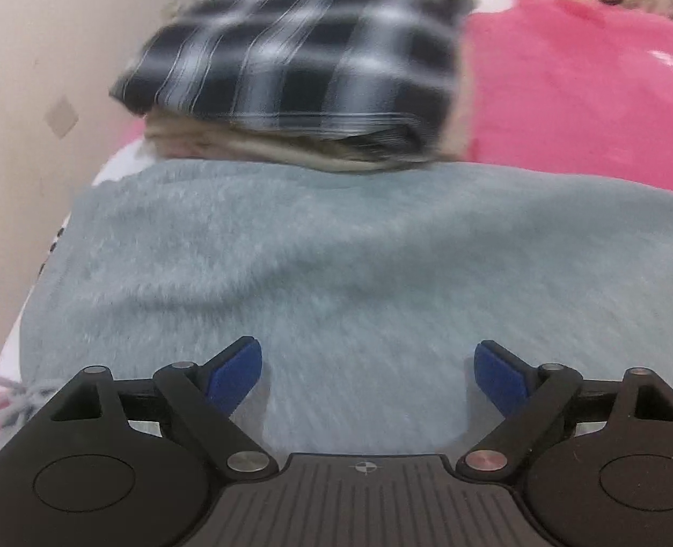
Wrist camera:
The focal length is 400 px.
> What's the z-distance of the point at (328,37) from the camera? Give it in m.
0.182
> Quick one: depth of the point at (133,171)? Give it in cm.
22.8
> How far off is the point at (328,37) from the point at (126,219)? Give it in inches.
5.7
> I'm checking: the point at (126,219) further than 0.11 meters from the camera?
Yep.
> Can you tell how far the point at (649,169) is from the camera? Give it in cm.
18.3
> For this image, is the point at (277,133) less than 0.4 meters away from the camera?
Yep.
